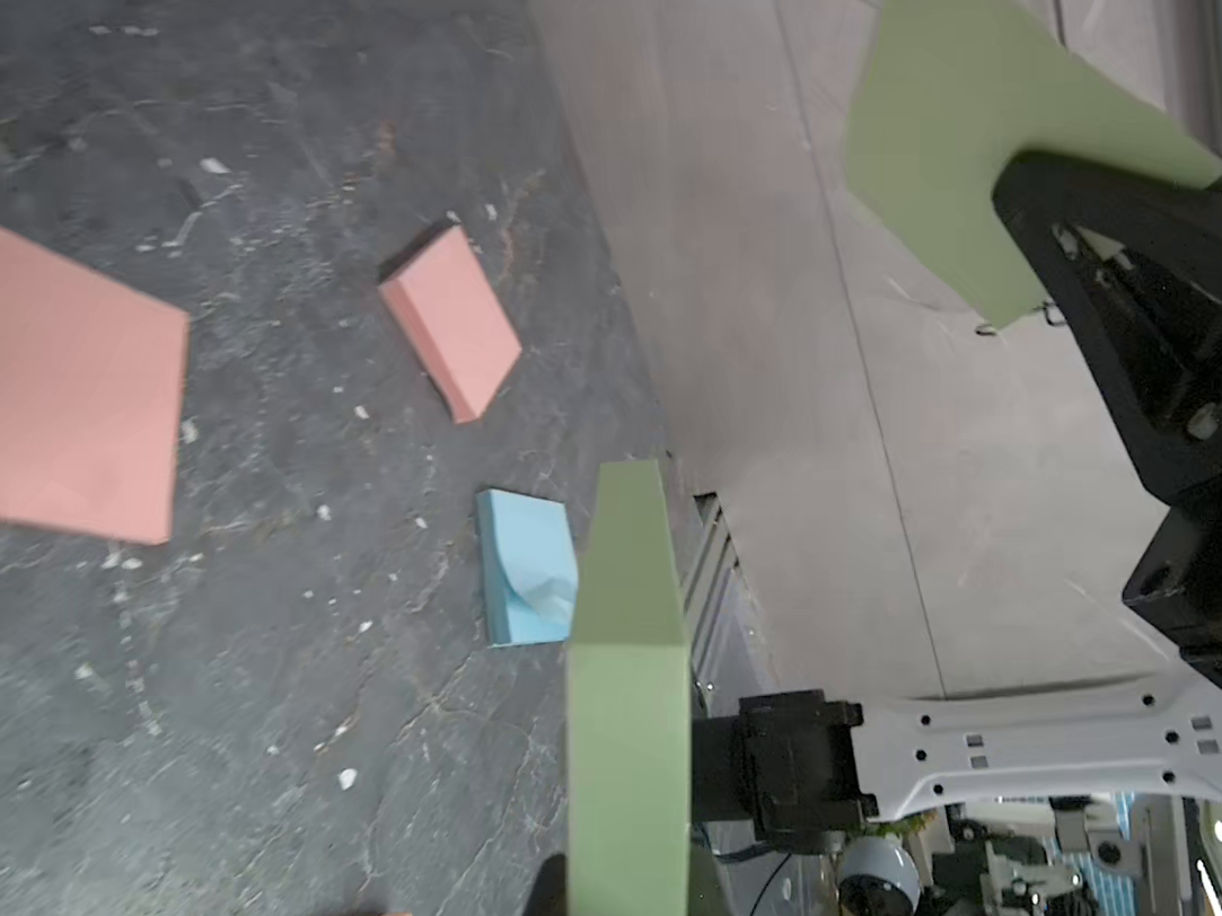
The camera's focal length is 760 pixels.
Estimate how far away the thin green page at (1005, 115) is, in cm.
16.0
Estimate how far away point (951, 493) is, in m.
0.723
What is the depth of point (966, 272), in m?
0.185
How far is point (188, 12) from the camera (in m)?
0.291
